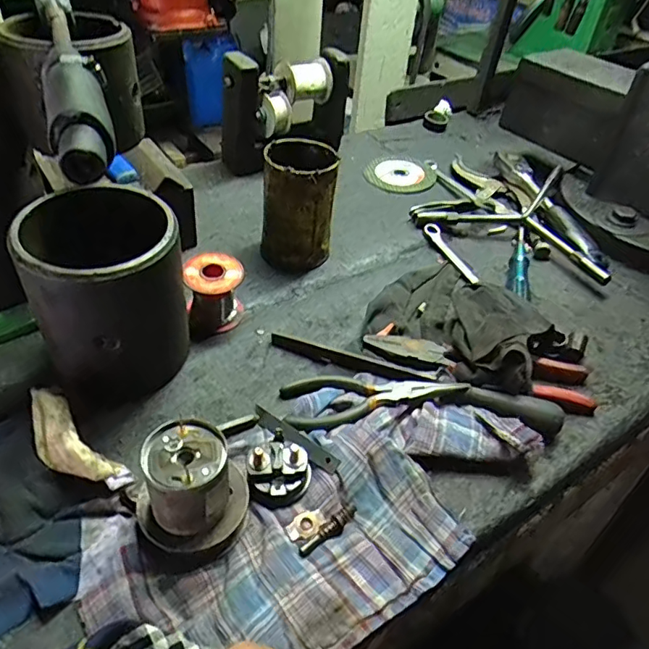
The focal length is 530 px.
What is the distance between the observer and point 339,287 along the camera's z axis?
1.870 ft

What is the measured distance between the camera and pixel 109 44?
1.215ft

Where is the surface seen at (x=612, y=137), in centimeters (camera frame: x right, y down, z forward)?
(35.2, -22.8, 65.2)

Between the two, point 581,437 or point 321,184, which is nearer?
point 581,437

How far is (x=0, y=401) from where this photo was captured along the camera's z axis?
1.412 feet

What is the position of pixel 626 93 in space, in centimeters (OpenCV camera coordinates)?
(35.7, -27.2, 63.0)

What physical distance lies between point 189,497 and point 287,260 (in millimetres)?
312

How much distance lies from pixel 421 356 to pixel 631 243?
0.327 m

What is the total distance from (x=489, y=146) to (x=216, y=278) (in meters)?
0.617

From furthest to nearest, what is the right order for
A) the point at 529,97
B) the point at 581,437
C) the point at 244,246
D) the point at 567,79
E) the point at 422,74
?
the point at 422,74 → the point at 529,97 → the point at 567,79 → the point at 244,246 → the point at 581,437

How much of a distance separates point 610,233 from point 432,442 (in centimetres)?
39.7

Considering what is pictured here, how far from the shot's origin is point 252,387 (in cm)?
46.0

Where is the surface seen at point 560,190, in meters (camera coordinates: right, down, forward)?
(0.324, -0.184, 0.733)

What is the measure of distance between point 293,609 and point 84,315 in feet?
0.768

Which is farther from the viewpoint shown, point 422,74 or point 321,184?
point 422,74

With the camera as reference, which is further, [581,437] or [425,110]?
[425,110]

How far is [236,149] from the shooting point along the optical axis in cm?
69.2

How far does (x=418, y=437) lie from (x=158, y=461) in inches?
7.76

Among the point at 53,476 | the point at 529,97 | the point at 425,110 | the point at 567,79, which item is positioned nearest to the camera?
the point at 53,476

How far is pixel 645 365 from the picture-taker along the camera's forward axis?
0.511 meters

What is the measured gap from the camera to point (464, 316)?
1.628ft

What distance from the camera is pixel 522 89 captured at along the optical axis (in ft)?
2.493

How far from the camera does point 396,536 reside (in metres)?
0.367
